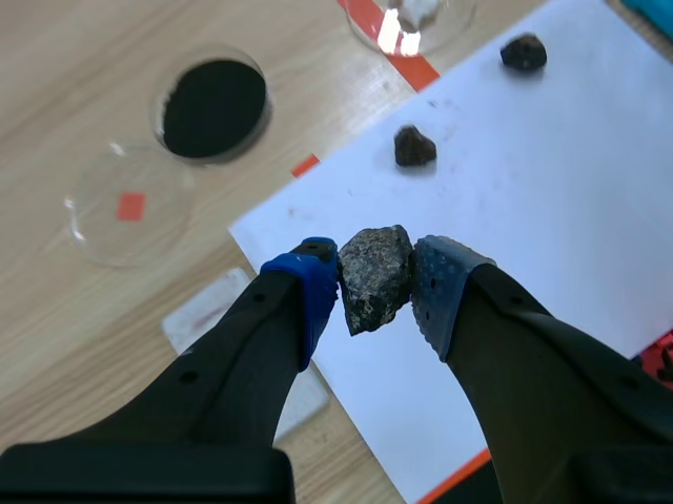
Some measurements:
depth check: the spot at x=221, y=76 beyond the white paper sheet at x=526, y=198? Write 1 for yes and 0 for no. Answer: 1
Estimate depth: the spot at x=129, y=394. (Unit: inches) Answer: 10.3 in
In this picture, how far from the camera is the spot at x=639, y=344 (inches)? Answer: 9.2 in
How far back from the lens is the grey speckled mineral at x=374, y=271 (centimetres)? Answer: 13.6 cm
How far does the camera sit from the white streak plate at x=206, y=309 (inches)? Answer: 10.2 in
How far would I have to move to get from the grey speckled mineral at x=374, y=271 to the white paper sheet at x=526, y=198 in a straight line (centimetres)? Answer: 16.5 cm
